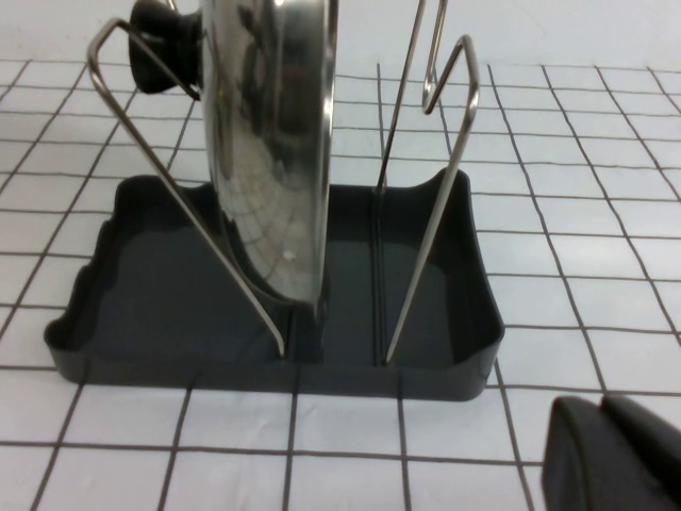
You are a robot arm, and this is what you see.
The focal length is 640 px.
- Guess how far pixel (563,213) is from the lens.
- It's about 0.428 m away.
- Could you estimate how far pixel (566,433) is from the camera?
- Looks like 0.106 m.
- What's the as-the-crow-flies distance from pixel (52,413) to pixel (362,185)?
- I'd say 0.240 m.
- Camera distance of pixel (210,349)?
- The depth is 0.322 m.
